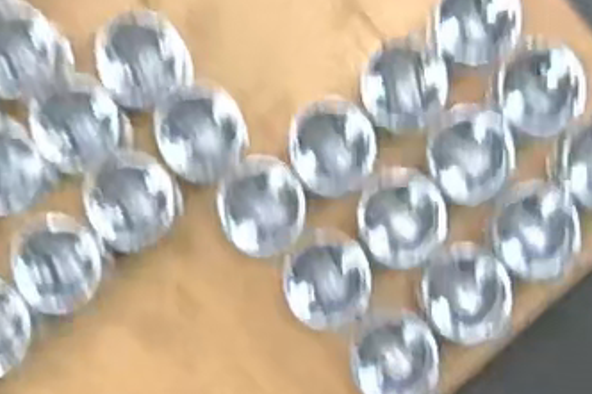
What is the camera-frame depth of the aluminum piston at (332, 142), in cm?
110.7
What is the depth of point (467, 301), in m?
1.046
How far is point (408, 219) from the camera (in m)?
1.070
